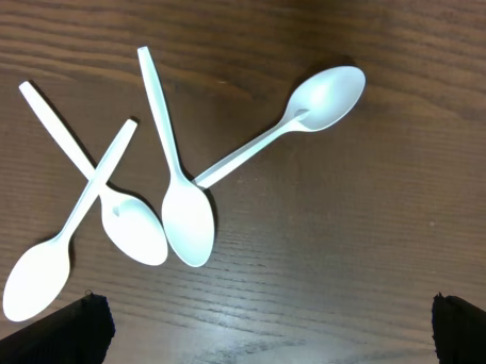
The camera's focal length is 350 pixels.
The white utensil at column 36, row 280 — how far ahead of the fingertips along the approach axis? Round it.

Roughly 0.13 m.

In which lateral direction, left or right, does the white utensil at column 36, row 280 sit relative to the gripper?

Left!

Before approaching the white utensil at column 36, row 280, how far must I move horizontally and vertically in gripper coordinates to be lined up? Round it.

Left 0.17 m, down 0.10 m.

